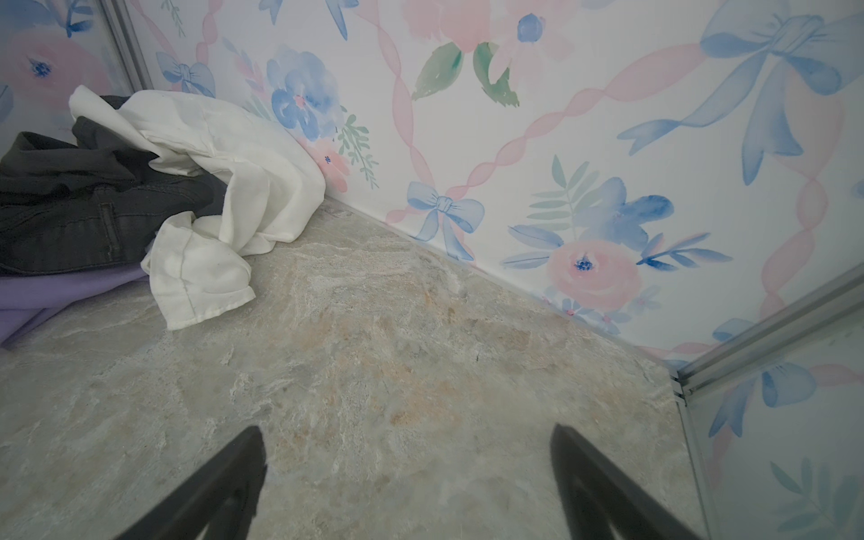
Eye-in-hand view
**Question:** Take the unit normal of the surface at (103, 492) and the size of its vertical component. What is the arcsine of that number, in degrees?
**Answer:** 90

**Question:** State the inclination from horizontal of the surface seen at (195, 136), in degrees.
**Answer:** 11

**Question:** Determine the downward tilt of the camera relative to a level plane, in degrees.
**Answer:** 44

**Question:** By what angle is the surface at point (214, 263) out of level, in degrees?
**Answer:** 44

